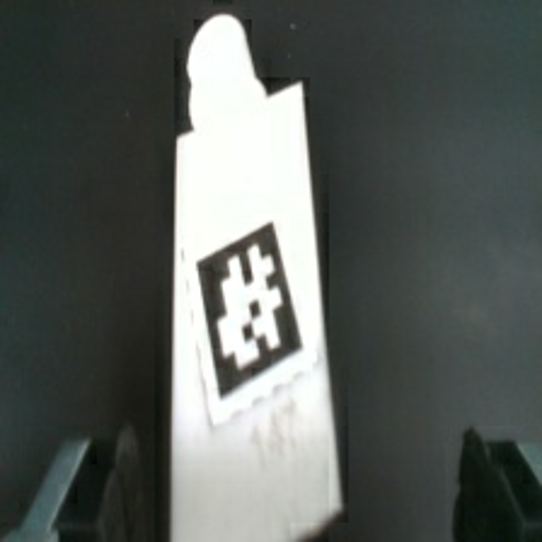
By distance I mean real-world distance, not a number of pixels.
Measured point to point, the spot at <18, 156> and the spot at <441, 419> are 15.4 cm apart.
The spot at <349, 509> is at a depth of 11.2 cm.
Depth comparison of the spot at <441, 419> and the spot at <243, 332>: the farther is the spot at <441, 419>.
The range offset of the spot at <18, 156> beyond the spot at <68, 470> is 6.6 cm.
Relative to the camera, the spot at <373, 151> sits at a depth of 14.5 cm.
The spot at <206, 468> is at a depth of 7.9 cm.
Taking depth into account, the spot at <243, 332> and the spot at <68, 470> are 3.7 cm apart.
